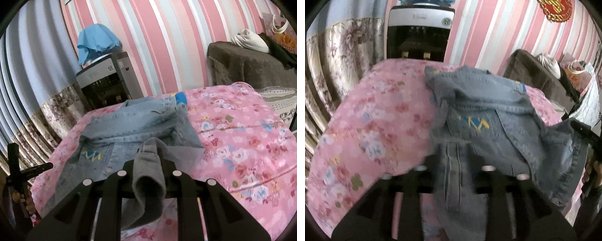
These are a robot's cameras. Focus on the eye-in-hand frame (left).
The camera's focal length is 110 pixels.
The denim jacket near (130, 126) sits 34.9 centimeters from the camera.
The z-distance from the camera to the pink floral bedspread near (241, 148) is 18.2 centimeters.
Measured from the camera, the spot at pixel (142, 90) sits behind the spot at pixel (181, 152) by 84.8 centimeters.
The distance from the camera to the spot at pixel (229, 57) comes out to 40.9 centimeters.
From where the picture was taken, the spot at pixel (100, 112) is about 64.6 centimeters away.
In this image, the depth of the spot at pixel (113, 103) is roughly 85.8 centimeters.
